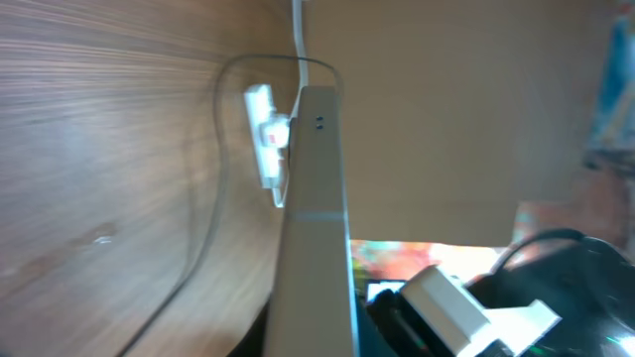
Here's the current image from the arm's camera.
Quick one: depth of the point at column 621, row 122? Around 218.1 centimetres.
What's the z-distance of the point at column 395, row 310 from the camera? Around 20.0 centimetres.
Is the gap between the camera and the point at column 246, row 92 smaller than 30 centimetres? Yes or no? No.
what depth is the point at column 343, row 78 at Around 92.3 centimetres.
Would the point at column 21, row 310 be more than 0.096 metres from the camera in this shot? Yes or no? Yes.
